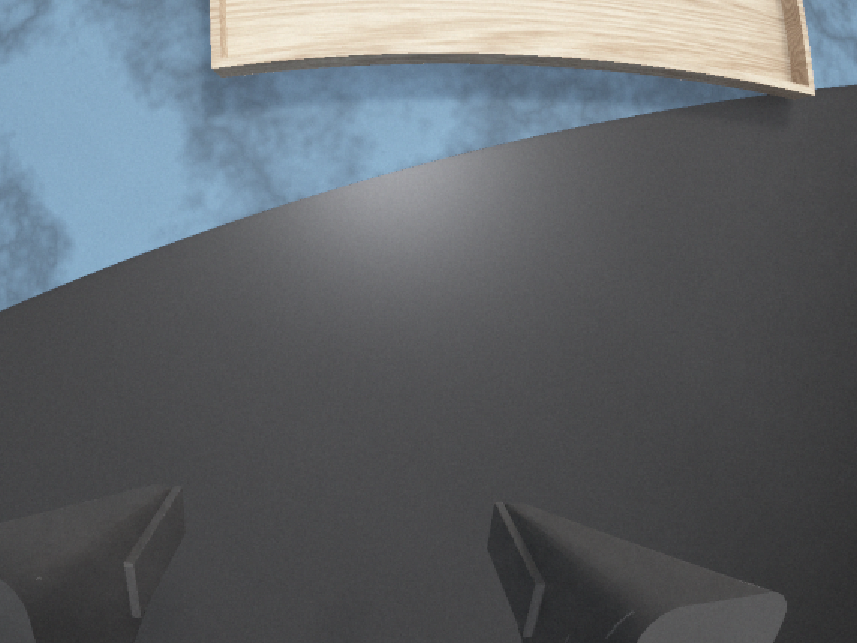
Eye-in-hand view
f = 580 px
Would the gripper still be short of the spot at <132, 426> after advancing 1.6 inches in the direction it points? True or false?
true

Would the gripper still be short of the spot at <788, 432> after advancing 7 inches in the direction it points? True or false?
false

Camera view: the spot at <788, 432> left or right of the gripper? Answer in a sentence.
Horizontally, the spot at <788, 432> is offset from the gripper to the right.

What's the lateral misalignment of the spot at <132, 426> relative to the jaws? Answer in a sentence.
Laterally, the spot at <132, 426> lies away from the gripper tips by 3.0 inches to the left.

